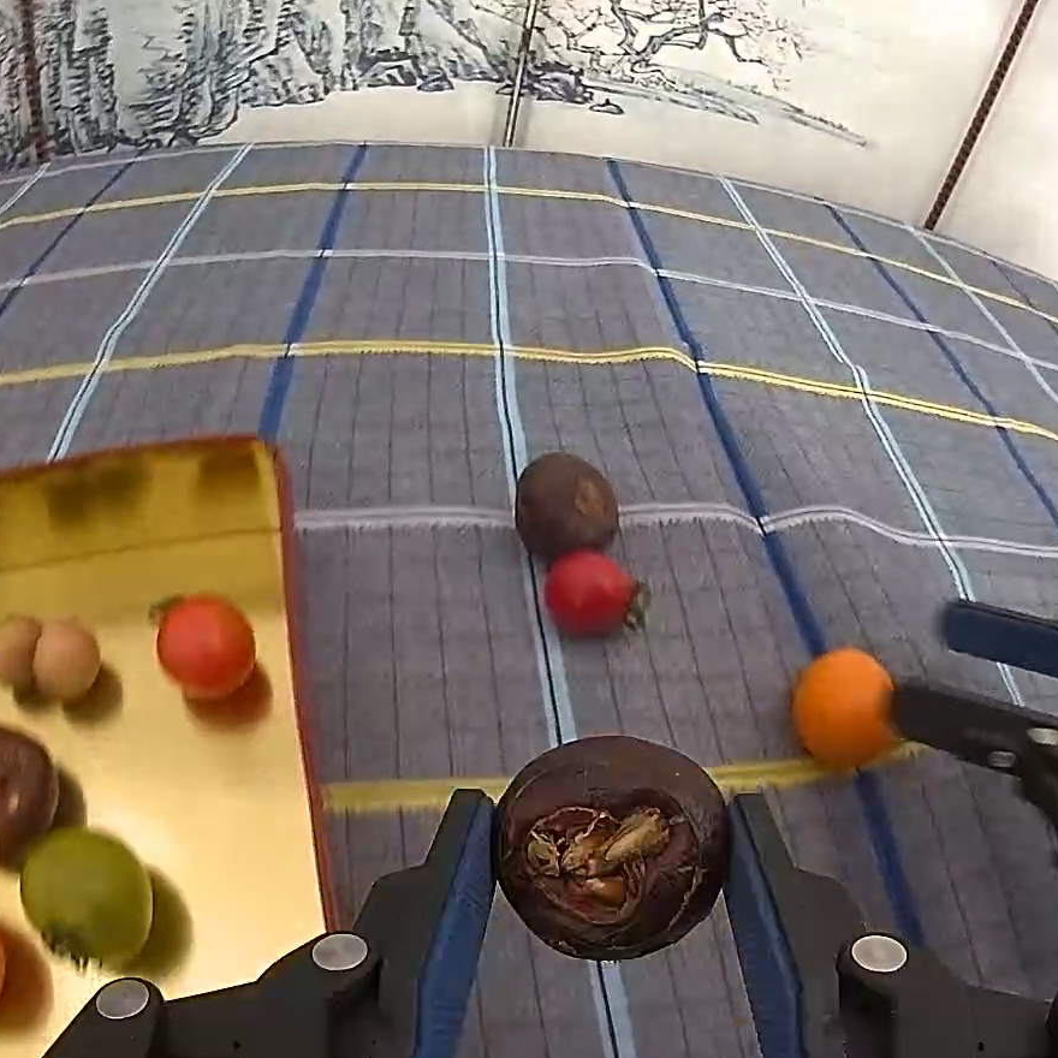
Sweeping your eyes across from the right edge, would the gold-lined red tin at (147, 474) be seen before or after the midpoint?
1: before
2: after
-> 2
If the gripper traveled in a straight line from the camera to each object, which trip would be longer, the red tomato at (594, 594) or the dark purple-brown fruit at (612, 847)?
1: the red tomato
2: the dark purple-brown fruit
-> 1
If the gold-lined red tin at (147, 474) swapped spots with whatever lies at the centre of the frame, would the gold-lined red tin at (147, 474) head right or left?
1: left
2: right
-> 2
